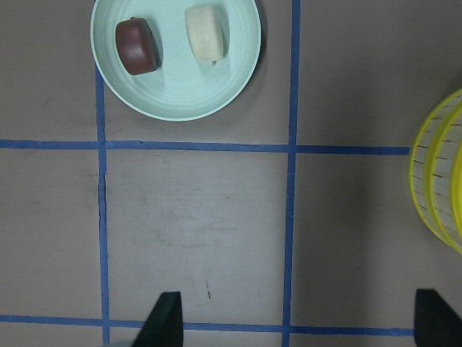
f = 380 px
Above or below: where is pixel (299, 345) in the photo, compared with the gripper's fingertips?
below
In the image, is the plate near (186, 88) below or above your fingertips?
above
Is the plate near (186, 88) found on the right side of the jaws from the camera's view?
nope
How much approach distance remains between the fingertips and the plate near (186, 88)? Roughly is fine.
0.32 m
